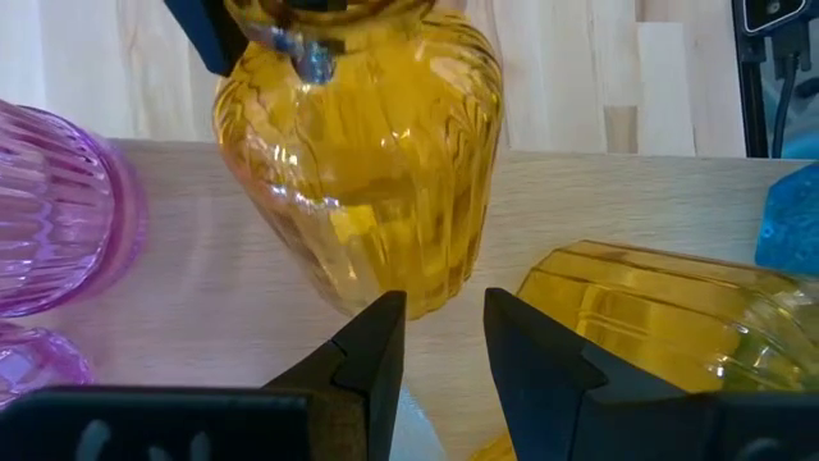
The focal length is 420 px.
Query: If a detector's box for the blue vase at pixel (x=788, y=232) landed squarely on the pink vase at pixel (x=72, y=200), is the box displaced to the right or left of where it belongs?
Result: left
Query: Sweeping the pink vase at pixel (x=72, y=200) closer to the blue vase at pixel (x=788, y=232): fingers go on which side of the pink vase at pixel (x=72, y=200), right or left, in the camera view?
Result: left
